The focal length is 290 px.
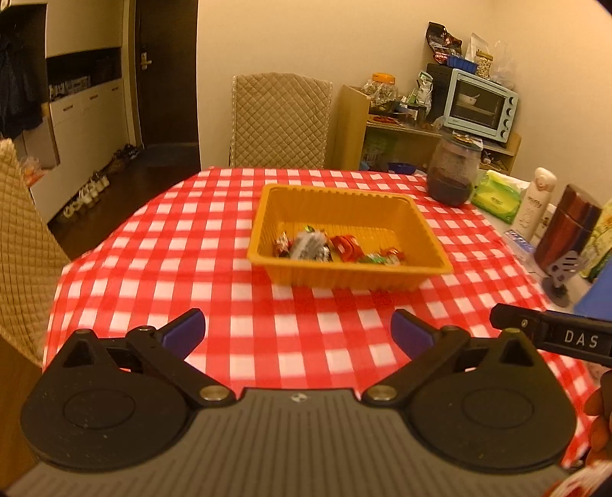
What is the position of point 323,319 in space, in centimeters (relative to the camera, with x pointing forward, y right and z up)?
(35.5, 3.1, -10.0)

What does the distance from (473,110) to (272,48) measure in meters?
1.027

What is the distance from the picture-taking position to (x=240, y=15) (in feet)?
3.377

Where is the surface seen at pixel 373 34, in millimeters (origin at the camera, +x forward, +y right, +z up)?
(1123, 377, 1039)

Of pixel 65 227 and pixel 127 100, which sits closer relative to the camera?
pixel 65 227

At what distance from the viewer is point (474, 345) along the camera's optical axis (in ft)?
0.261

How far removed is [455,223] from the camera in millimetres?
571

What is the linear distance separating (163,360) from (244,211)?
0.478m

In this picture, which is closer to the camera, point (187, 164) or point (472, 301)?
point (472, 301)

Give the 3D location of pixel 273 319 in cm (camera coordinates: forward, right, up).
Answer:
(34.9, -3.1, -9.7)

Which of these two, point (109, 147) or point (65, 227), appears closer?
point (65, 227)

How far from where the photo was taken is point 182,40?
2.186 m

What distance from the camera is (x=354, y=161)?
1.190 metres

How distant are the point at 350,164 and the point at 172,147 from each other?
239.8 centimetres

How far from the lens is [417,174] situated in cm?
130.9

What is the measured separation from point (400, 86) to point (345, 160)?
54.0 centimetres

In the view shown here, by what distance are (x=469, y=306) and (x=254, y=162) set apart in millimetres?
1080

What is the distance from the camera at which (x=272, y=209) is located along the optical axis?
48.4cm

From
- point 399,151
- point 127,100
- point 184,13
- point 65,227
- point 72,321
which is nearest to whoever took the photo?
point 72,321

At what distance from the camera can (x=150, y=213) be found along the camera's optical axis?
0.511 m

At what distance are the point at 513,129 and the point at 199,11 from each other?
1715 millimetres

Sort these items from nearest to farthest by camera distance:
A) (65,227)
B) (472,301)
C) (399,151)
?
(472,301) < (399,151) < (65,227)

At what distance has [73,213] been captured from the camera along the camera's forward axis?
1.727 metres
